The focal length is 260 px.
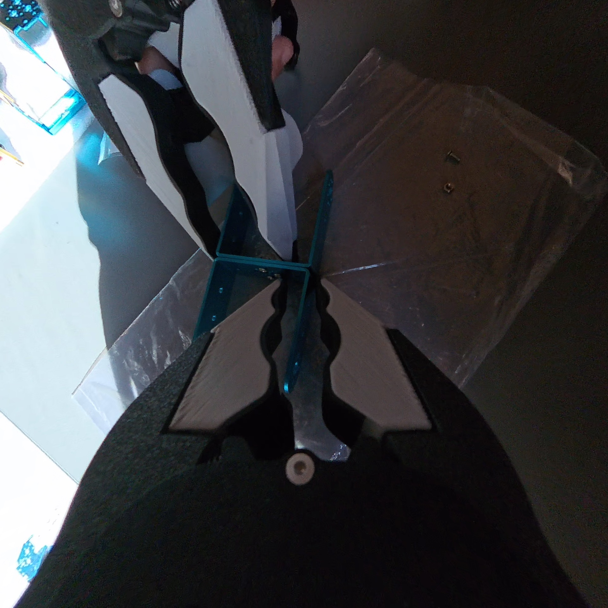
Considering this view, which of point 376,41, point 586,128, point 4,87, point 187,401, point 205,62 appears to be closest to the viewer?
point 187,401

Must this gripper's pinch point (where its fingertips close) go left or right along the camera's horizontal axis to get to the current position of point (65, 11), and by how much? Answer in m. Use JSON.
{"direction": "left", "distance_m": 0.092}

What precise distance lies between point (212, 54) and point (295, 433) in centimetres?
17.0

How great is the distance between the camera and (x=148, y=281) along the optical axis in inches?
7.02

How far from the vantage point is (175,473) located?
5.4 cm

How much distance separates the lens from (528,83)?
0.158m

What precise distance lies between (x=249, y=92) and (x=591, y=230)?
0.182 m

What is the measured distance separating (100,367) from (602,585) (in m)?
0.279

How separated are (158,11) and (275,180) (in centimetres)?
6.6

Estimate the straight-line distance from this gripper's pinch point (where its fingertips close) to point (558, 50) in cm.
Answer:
21.4

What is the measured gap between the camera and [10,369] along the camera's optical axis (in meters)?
0.182

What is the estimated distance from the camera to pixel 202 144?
14.8 cm

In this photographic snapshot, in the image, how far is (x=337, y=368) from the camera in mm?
79

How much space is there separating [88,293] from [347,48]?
0.858 ft

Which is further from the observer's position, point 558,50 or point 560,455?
point 558,50

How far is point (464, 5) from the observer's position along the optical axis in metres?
0.178

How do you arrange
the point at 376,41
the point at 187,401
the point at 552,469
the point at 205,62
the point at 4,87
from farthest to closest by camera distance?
the point at 4,87
the point at 376,41
the point at 552,469
the point at 205,62
the point at 187,401

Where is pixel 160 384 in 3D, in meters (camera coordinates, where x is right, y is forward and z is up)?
(-0.041, 0.073, -0.023)

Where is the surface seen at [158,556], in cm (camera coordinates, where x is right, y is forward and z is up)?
(-2.3, 4.1, -4.0)

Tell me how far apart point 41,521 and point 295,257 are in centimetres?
22.1

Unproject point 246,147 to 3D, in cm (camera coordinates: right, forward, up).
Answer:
(-2.3, 10.5, 6.4)

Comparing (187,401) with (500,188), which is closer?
(187,401)

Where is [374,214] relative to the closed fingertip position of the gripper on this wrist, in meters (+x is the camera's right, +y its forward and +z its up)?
(0.044, 0.007, 0.042)

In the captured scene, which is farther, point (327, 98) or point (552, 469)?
point (327, 98)

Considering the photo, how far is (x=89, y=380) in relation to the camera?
0.557 ft

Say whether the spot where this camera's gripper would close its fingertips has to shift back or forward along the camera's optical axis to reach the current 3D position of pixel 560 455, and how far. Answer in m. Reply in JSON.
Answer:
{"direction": "back", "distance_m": 0.034}

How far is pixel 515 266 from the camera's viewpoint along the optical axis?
0.456 ft
